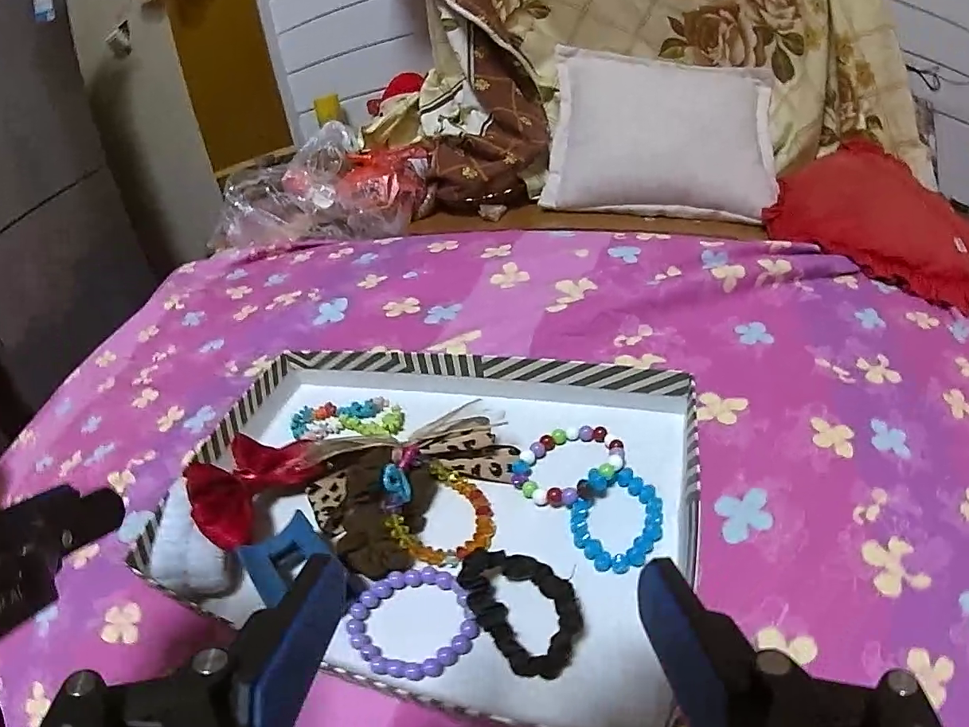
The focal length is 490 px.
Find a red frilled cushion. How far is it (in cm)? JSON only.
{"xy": [856, 200], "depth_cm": 46.9}
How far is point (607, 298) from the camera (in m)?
0.407
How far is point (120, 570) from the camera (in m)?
0.292
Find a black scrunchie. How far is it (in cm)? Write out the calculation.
Position in the image: (515, 566)
Edge pixels: (490, 633), (564, 578)
Size in the image = √((564 − 490)² + (633 − 578)²) = 92 px
Physical size ≈ 4.5 cm
Depth = focal length × physical size ÷ size in the image = 490 × 4.5 ÷ 92 = 24.0 cm
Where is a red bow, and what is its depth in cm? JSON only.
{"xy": [219, 494], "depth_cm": 27.7}
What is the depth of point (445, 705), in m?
0.175
